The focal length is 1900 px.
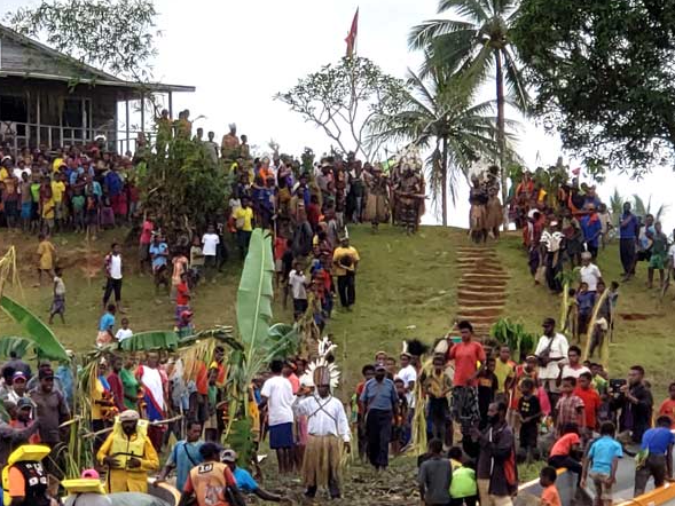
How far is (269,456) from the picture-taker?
26414mm

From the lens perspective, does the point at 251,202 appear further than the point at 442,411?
Yes

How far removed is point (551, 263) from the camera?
3644 cm

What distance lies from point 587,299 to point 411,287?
19.0 ft

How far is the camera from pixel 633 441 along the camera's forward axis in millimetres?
25346

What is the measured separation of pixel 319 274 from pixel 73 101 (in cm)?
2007

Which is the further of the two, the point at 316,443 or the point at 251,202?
the point at 251,202

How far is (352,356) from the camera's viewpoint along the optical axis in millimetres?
33920

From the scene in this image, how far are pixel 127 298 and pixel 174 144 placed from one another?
3201 mm

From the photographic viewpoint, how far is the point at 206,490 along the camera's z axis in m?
18.5

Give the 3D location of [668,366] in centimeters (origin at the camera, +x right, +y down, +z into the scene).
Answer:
(565, 195, 3293)

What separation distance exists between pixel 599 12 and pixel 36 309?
13.8 metres

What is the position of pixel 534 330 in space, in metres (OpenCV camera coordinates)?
(3.51, 1.38, 34.22)

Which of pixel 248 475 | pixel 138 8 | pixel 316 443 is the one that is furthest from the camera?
pixel 138 8

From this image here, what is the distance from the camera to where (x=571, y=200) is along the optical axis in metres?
38.5

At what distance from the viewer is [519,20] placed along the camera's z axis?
42.2 m

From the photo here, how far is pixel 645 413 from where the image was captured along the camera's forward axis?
24.8 metres

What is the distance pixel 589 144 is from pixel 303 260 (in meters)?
10.8

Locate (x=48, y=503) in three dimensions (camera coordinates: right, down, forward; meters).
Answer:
(-2.76, 2.39, 18.01)

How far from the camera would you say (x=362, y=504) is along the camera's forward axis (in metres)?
23.6

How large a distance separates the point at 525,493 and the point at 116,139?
1320 inches

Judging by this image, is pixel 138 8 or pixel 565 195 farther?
pixel 138 8

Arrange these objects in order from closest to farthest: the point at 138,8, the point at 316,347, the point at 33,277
the point at 316,347, the point at 33,277, the point at 138,8
